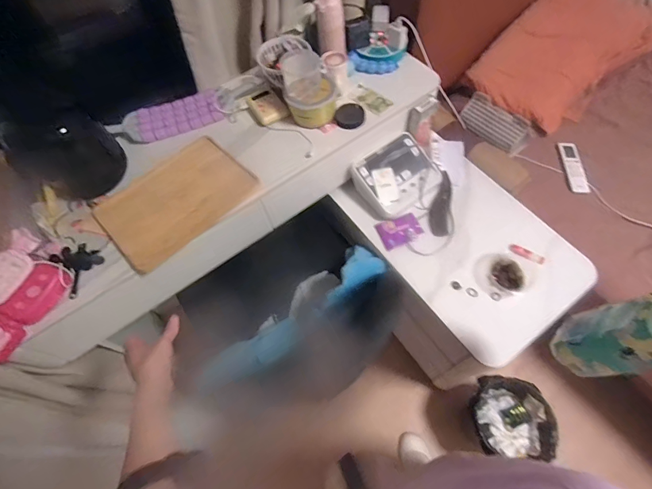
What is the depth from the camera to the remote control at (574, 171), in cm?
108.2
